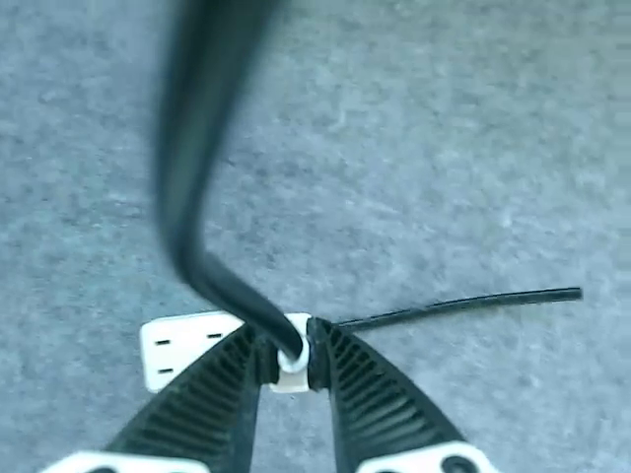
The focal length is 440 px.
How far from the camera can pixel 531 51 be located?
19.9cm

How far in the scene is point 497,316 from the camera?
0.201m

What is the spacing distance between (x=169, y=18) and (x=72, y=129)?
0.067 metres

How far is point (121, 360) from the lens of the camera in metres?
0.208

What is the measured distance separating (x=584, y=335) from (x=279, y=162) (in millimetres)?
158

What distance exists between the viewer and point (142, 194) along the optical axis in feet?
0.674

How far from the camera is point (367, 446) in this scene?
3.22 inches

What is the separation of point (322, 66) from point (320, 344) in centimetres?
13.6

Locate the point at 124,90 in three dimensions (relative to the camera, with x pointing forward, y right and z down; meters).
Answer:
(0.204, -0.092, -0.067)

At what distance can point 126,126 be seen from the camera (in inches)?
8.05

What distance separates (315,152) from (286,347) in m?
0.111

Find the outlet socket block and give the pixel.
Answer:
(188, 347)

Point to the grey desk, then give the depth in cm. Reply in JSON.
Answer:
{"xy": [444, 148], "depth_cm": 20.1}

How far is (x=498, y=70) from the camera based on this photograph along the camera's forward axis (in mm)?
200

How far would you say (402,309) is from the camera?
20.2cm

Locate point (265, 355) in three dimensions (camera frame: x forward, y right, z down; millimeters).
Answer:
(113, -16, 30)
